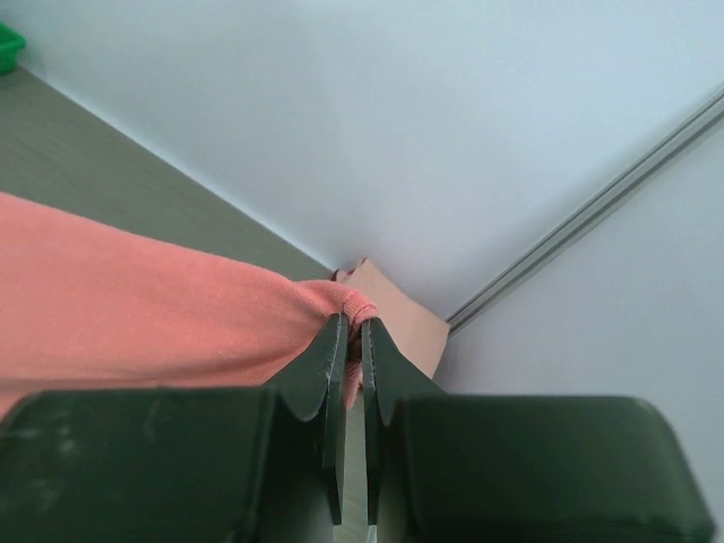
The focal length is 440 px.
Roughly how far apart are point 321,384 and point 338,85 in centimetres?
71.4

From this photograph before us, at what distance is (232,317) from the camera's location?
15.8cm

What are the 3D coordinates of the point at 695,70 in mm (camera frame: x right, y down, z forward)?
(446, -269, 590)

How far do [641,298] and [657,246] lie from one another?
81 millimetres

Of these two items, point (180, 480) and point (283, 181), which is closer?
point (180, 480)

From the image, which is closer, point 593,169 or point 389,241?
point 593,169

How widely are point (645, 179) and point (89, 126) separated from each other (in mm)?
968

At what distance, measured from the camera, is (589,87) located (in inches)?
24.92

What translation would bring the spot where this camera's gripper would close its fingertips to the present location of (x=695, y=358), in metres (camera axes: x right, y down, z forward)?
(0.329, 0.068, 0.281)

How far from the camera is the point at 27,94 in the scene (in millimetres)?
798

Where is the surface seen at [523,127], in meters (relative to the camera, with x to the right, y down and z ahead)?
(0.249, -0.225, 0.688)

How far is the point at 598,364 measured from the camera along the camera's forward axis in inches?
21.01

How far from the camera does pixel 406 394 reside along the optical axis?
0.081 metres

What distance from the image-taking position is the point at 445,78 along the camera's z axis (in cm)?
67.5

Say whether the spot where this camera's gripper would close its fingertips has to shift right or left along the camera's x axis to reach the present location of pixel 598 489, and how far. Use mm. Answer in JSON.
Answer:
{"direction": "right", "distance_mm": 19}

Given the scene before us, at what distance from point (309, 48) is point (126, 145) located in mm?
417

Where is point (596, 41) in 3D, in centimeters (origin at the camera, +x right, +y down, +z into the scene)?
(31.8, -31.3, 59.7)

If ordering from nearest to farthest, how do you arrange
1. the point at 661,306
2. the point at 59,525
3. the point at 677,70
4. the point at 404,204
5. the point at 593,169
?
1. the point at 59,525
2. the point at 661,306
3. the point at 677,70
4. the point at 593,169
5. the point at 404,204

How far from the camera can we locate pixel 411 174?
784mm

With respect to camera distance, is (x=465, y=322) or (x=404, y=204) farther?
(x=465, y=322)

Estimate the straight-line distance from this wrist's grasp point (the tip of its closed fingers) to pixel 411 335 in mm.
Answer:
676

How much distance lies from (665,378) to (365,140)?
1.819ft

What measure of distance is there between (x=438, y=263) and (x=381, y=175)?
0.695 ft

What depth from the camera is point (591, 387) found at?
1.719 ft

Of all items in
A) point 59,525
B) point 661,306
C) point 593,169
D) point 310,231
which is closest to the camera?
point 59,525

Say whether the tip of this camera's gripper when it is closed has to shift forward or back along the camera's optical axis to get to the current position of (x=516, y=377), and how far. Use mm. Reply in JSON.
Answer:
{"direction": "forward", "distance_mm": 514}

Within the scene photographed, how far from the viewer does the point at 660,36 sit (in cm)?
57.7
